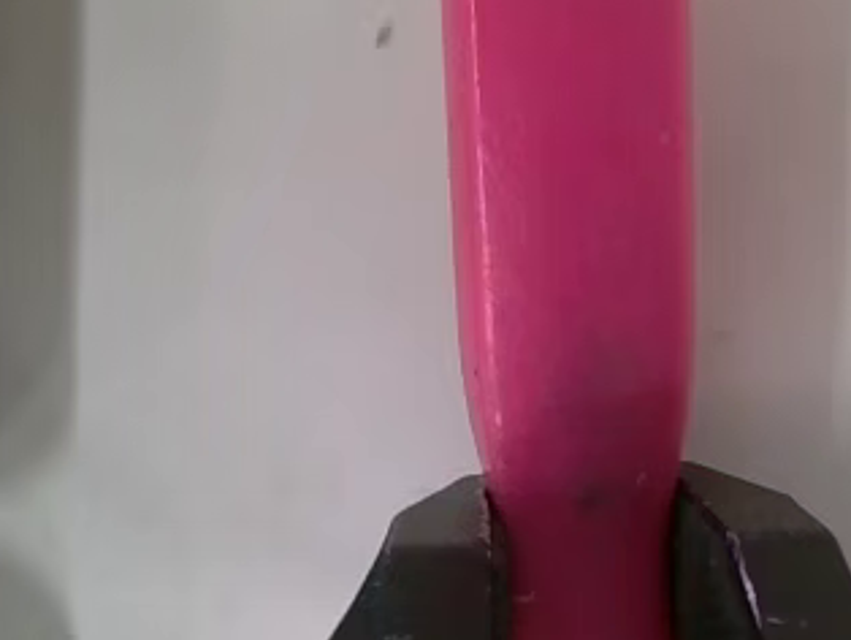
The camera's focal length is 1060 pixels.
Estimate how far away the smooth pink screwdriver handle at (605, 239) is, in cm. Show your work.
Physical size ≈ 1.9 cm
Edges: (457, 242), (691, 238)
Size in the image = √((691 - 457)² + (242 - 238)²) = 234 px
Distance from the camera = focal length × physical size / size in the image = 1060 × 1.9 / 234 = 8.6 cm
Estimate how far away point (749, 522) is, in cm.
8.1
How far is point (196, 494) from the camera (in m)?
0.120
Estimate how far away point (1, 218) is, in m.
0.125
